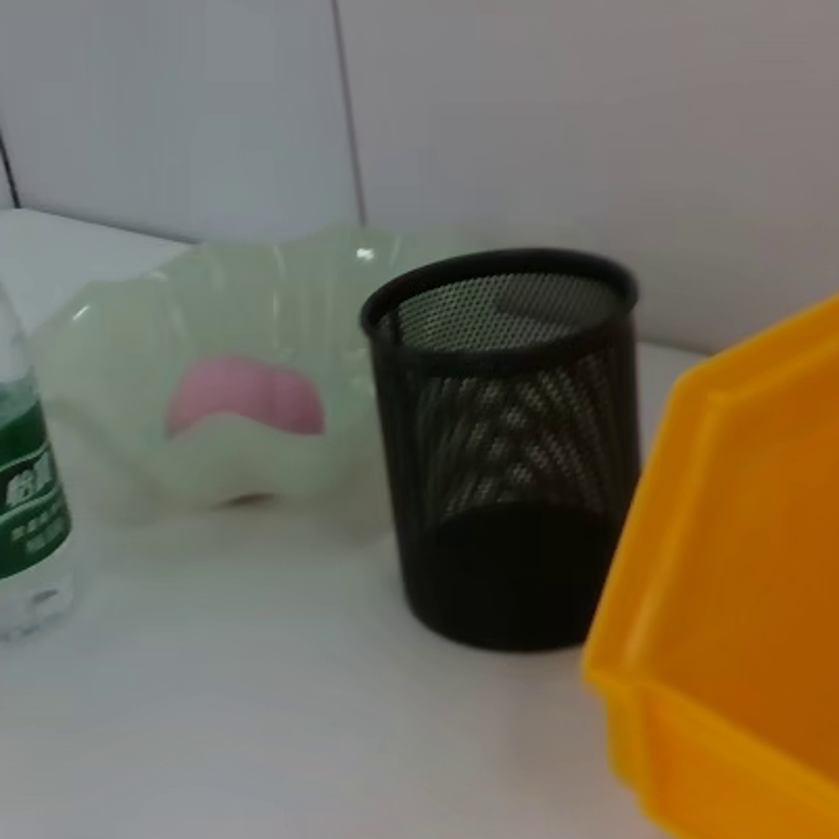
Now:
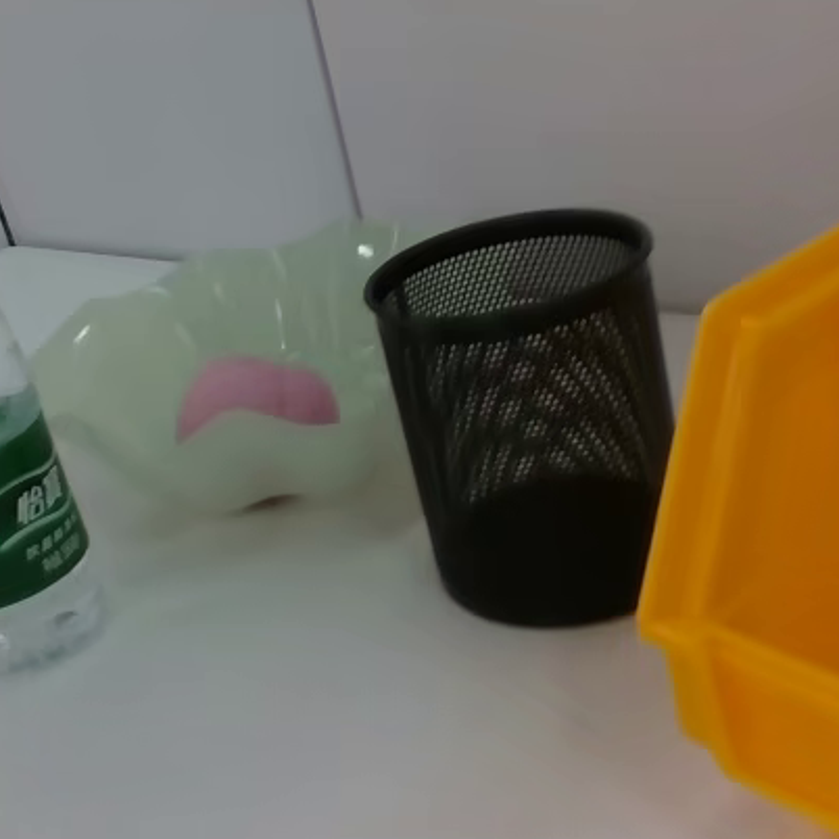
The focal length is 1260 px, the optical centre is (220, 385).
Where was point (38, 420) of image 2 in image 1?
[35, 406]
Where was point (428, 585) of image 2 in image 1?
[392, 598]
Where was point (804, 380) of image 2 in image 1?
[762, 455]
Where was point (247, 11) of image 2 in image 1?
[271, 7]
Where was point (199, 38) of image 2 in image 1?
[221, 27]
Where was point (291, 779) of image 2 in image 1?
[246, 774]
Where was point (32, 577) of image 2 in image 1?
[15, 557]
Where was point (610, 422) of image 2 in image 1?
[580, 464]
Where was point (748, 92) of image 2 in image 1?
[748, 145]
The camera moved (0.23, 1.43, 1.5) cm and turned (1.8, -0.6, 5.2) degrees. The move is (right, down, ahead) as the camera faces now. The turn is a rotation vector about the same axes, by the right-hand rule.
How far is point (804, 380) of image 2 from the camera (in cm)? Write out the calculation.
Same point in image 1: (762, 455)
Lens distortion: small
Corrected for the turn = (762, 455) rotated by (-1.8, 0.6, -5.2) degrees = (785, 445)
Shift in y = 445 − 380 = 65 px
Pixels from centre = 445 − 385 = 60 px
Depth = (focal length × move down − pixels from centre × move ahead) / shift = (1260 × 1.43 − 60 × 1.5) / 65 = (1801.8 − 90) / 65 = 1711.8 / 65 = 26.3 cm
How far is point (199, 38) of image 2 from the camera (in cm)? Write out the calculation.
Same point in image 1: (221, 27)
Lens distortion: small
Corrected for the turn = (221, 27) rotated by (-1.8, 0.6, -5.2) degrees = (204, 70)
Shift in y = 70 − 38 = 32 px
Pixels from centre = 70 − 385 = -315 px
Depth = (focal length × move down − pixels from centre × move ahead) / shift = (1260 × 1.43 − (-315) × 1.5) / 32 = (1801.8 − (-472.5)) / 32 = 2274.3 / 32 = 71.1 cm
